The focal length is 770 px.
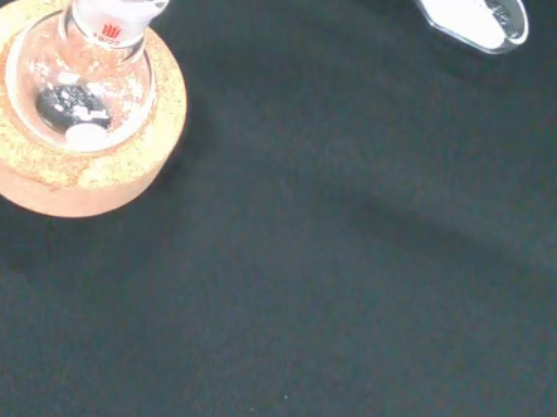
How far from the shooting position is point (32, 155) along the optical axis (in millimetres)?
254

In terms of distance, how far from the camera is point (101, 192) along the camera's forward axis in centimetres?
26.6

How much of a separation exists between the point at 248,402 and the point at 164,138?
4.01 inches

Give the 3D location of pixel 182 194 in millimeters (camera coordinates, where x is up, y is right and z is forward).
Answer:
(6, -38, 303)

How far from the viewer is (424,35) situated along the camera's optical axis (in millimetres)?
382

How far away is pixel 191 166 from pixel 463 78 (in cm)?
15.5

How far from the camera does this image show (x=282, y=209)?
31.9 cm

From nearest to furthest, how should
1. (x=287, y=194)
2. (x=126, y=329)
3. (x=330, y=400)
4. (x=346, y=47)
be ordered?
(x=126, y=329) < (x=330, y=400) < (x=287, y=194) < (x=346, y=47)

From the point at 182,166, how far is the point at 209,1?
0.082m

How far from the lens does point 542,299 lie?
356mm

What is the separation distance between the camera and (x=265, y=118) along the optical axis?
1.083 feet

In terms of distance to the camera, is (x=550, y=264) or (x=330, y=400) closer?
(x=330, y=400)

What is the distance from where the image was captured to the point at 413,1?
0.386 m

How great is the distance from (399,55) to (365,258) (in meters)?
0.108

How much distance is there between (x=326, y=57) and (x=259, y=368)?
14.7 cm

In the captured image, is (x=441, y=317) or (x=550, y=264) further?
(x=550, y=264)

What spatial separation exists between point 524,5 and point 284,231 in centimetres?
20.5

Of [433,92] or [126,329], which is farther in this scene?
[433,92]

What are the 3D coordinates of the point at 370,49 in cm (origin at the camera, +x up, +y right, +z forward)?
(7.6, 4.4, 36.6)

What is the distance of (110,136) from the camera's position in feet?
0.868

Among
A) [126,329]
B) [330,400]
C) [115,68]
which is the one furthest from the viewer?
[330,400]

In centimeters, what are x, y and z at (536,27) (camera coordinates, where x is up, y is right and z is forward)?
(9.8, 13.9, 41.5)

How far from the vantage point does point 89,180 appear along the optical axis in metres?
0.261
